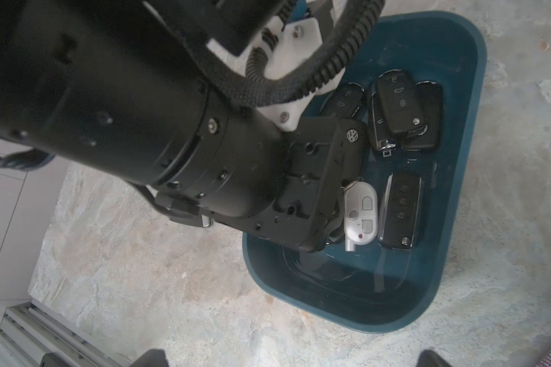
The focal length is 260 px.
Input: In the frame, is the white remote located at [359, 197] right or left of the jaws?
Output: Right.
Input: If the gripper travels 10 centimeters the way it's pointing, do its fingertips pass the point level with the white remote located at [359, 197]? Answer yes or no.
Output: No.
Input: Quick check: is the hand left or right of the car key located at [400, 202] in the frame?
Output: Left.
